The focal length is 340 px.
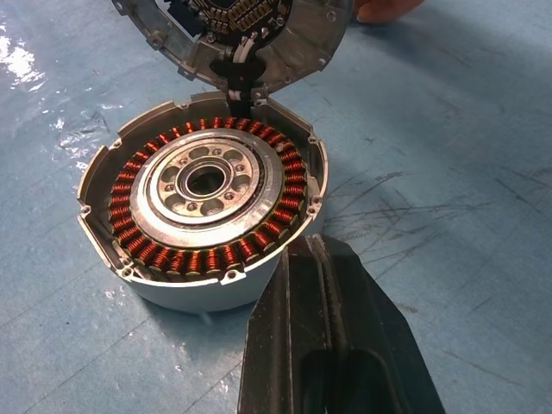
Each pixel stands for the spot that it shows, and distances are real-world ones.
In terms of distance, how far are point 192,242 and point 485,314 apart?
0.108 metres

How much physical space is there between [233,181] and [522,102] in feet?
0.545

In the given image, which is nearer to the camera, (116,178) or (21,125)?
(116,178)

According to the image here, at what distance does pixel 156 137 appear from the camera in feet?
0.511

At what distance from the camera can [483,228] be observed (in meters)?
0.142

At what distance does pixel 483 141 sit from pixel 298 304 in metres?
0.153

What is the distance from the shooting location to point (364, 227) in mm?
147

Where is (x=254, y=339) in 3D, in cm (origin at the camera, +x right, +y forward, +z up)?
(-0.3, 6.5, -2.5)

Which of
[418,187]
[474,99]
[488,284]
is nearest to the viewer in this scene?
[488,284]

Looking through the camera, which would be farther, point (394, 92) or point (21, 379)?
point (394, 92)

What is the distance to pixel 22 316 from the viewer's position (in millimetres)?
135

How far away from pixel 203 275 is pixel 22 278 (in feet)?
0.296

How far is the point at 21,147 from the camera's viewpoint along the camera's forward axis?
0.193 m

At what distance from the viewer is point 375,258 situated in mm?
138

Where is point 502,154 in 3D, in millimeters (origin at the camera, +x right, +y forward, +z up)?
(111, 163, 26)

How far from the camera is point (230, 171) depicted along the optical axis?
0.134 metres

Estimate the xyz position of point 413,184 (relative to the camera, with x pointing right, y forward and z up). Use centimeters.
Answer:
(6.6, 15.8, 1.1)

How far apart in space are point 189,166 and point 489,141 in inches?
5.75

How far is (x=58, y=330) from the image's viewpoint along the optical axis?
13.1 cm

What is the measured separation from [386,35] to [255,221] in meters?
0.183

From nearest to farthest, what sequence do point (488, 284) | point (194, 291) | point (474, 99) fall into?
point (194, 291), point (488, 284), point (474, 99)

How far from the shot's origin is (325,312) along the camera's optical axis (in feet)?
0.217
